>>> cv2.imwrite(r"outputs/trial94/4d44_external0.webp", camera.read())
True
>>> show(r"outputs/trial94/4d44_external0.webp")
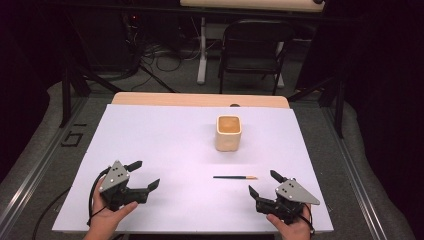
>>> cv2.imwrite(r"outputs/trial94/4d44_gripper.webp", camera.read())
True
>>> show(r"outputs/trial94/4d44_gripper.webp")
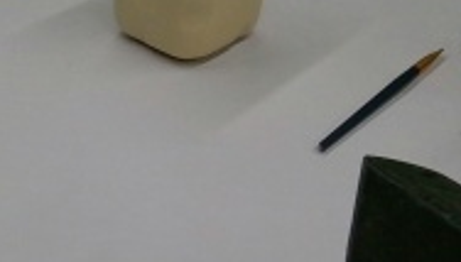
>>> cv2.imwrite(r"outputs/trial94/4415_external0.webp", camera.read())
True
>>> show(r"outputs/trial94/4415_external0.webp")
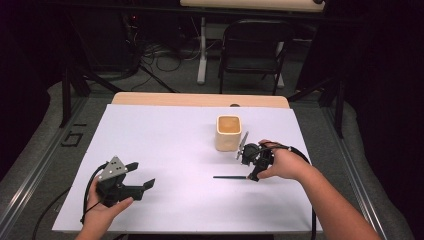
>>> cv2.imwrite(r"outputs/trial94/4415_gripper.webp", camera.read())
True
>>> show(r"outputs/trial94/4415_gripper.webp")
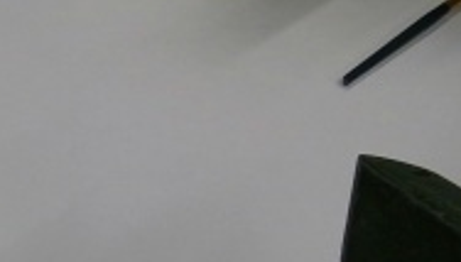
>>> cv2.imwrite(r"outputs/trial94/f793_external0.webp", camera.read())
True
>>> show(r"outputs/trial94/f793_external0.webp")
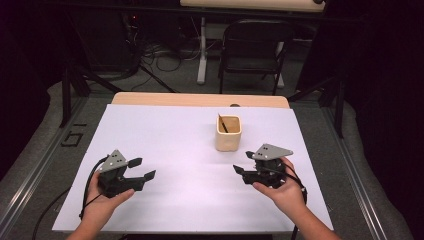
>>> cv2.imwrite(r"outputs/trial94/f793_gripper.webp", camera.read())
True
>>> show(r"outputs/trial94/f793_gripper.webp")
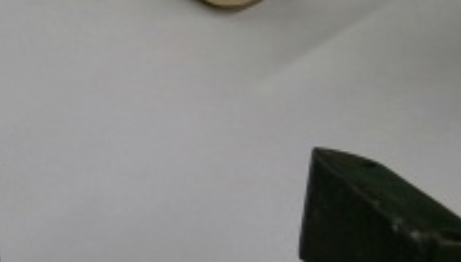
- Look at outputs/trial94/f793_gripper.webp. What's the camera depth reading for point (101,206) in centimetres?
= 22.7
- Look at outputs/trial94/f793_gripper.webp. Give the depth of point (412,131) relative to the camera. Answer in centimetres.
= 31.3
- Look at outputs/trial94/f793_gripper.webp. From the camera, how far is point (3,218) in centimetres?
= 21.0
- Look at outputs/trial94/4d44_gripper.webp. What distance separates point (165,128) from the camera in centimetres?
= 30.9
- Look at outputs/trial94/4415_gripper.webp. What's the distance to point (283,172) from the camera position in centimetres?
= 25.4
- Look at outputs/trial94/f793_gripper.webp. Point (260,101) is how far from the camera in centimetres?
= 30.2
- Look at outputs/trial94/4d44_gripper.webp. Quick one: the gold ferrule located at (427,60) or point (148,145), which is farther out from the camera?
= gold ferrule located at (427,60)
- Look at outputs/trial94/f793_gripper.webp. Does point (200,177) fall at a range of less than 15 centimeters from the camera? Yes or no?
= No.
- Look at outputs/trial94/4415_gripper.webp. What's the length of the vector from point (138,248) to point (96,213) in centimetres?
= 2.4
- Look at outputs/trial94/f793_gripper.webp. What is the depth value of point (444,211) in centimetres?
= 8.9
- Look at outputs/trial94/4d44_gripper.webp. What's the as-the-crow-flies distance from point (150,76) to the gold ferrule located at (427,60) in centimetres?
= 18.1
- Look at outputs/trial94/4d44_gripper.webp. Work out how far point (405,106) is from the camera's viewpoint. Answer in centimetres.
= 35.2
